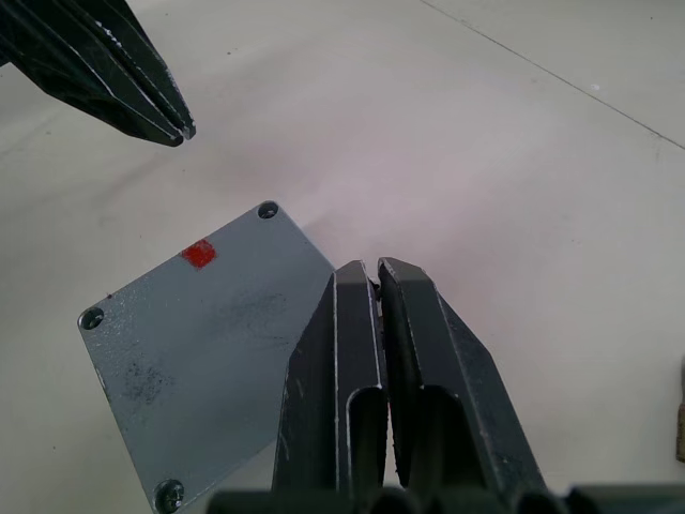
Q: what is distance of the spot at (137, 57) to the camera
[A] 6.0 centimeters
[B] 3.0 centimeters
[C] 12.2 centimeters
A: [C]
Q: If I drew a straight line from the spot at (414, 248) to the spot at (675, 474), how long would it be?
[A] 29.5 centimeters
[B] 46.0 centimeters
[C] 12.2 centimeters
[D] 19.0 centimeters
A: [C]
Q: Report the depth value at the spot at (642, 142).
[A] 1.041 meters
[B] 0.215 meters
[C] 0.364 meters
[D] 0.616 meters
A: [B]
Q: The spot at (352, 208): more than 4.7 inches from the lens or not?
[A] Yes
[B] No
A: [A]
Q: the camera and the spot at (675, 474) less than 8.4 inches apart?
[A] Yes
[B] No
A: [A]
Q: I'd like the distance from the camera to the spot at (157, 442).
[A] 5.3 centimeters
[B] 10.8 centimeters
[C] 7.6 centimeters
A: [B]
